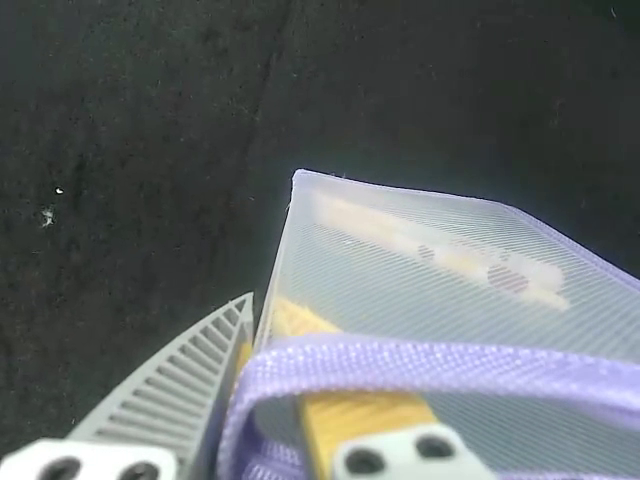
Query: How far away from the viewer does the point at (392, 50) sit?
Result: 9.8 in
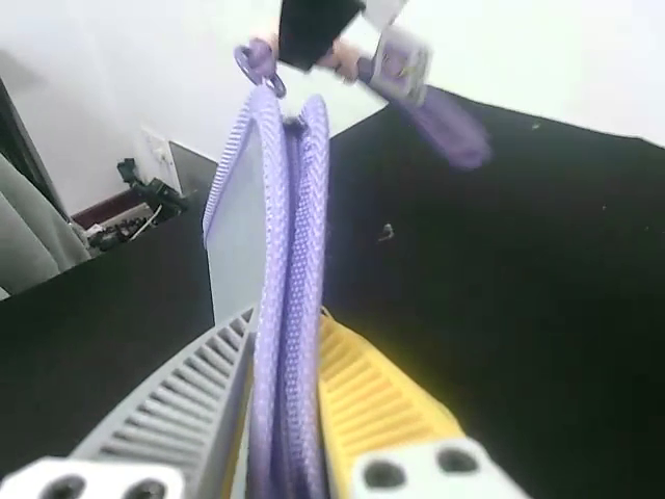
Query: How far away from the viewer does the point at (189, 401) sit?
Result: 3.6 in
